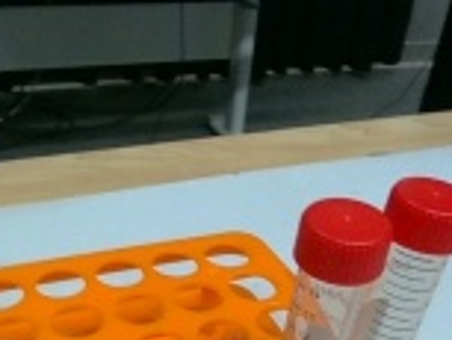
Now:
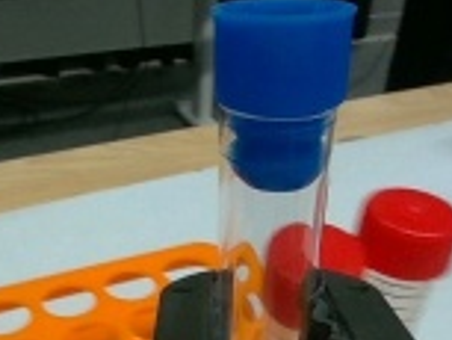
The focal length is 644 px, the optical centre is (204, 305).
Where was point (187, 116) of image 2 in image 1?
[219, 130]
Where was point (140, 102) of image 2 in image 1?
[173, 114]
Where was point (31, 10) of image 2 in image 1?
[74, 19]
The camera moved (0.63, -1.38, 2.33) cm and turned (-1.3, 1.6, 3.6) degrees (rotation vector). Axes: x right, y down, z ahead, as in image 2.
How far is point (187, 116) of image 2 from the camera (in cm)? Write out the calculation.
In image 1: (219, 130)
Lens distortion: small
With the camera's turn undone = (219, 130) rotated by (1.3, -1.6, -3.6) degrees = (190, 114)
Parallax in x = 190 - 187 = 3 px, too small to triangulate
Depth ~ 191.2 cm
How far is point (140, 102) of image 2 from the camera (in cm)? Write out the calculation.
In image 1: (173, 114)
Lens distortion: small
With the camera's turn undone = (173, 114) rotated by (1.3, -1.6, -3.6) degrees = (142, 101)
Parallax in x = 142 - 140 = 2 px, too small to triangulate
Depth ~ 202.9 cm
